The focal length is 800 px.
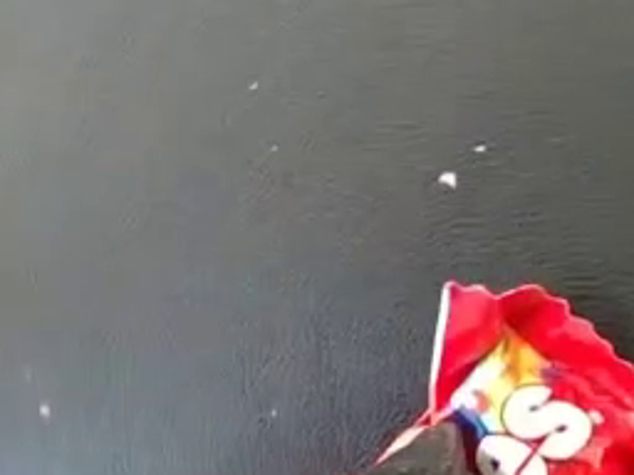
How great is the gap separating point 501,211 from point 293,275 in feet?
0.090

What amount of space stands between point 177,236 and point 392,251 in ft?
0.093

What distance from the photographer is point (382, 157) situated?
98 millimetres

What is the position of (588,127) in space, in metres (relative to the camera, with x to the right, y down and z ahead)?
(0.030, -0.013, 0.088)

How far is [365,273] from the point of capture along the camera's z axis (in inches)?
3.92

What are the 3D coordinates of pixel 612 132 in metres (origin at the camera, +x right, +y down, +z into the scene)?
(0.033, -0.012, 0.087)

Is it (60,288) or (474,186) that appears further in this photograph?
(60,288)

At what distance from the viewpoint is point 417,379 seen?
0.321 feet

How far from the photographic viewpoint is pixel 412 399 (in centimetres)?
9.9

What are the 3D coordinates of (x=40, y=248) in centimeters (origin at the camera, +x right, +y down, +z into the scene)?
(-3.5, 0.2, 11.6)

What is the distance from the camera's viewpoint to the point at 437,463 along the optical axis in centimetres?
8.4

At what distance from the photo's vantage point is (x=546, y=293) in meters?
0.091

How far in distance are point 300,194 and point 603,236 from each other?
1.45 inches

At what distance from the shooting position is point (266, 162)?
103 millimetres

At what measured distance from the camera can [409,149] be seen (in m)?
0.096

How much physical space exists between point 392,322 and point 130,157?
3.9 centimetres

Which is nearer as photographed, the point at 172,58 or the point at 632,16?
the point at 632,16

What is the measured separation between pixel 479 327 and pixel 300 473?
0.031 m

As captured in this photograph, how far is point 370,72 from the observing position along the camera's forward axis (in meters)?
0.097

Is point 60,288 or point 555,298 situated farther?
point 60,288
